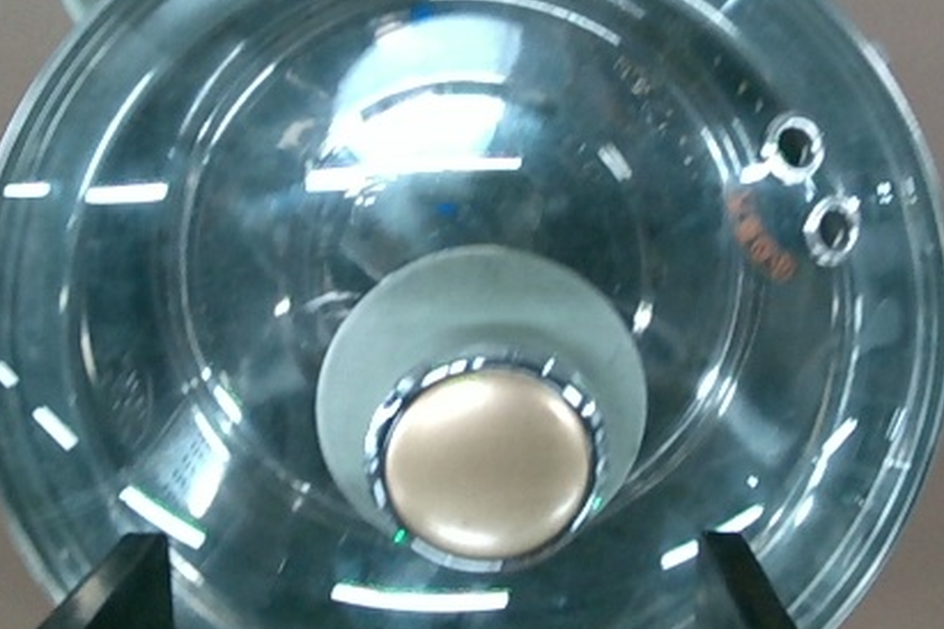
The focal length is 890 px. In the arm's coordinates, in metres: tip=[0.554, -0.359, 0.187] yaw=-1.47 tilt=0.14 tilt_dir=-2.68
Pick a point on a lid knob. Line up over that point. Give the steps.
Lid knob: pixel (488, 462)
Where the gripper would land: (436, 546)
Error right in the image ≈ 0.010 m
Error up in the image ≈ 0.016 m
Image right, in the arm's axes = (cos(yaw), sin(yaw)) = (cos(-1.47), sin(-1.47)) = (0.101, -0.995)
Image up, in the arm's axes = (-sin(yaw), cos(yaw)) = (0.995, 0.101)
Move = error right · image right + error up · image up = 0.010 · (0.101, -0.995) + 0.016 · (0.995, 0.101) = (0.017, -0.008) m
Target = tip + move = (0.554, -0.359) + (0.017, -0.008) = (0.571, -0.367) m
Distance to move = √(0.017² + (-0.008)²) = 0.019 m
Already lined up (within 0.02 m)? 0.019 < 0.02, so yes
